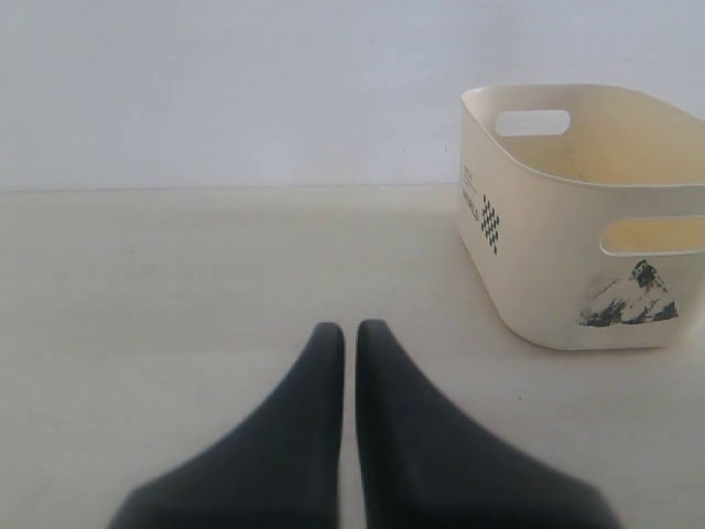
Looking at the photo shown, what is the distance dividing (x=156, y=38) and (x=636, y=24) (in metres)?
0.53

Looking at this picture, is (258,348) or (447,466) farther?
(258,348)

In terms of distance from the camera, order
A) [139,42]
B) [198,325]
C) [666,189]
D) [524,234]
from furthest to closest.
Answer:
[139,42] → [198,325] → [524,234] → [666,189]

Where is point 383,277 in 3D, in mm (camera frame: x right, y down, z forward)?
(32, 35, 511)

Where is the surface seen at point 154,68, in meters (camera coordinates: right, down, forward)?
(-0.222, -0.194, 0.619)

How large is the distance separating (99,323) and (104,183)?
29.1 centimetres

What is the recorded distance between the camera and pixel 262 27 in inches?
23.49

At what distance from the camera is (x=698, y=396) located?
0.38 metres

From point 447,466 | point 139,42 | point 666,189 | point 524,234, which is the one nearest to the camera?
point 447,466

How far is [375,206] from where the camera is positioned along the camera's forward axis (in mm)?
650

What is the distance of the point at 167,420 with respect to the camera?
366 millimetres

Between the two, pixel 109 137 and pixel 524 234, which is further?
pixel 109 137

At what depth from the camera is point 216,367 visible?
40.9 cm

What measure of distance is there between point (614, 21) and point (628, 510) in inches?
20.25

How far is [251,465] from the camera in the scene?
0.07 m

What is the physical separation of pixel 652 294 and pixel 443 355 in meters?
0.15

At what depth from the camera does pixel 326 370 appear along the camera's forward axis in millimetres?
93

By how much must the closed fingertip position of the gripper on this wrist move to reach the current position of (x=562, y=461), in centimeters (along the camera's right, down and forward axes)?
(12.7, 10.2, 21.3)

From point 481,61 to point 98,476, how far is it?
1.789 feet

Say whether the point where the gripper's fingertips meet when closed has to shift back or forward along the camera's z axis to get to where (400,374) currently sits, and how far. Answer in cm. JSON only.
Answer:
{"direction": "back", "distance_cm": 2.8}

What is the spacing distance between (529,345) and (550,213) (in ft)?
0.38

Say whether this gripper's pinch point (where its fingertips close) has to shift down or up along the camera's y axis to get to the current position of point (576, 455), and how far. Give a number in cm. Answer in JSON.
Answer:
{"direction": "down", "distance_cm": 10.1}

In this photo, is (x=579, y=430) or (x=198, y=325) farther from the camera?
(x=198, y=325)

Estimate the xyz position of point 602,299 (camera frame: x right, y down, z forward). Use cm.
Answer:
(17.6, 4.1, 38.3)

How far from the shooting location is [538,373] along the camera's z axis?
1.304 feet

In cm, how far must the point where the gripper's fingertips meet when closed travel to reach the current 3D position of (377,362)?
2.6

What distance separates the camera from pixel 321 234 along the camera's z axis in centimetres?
58.9
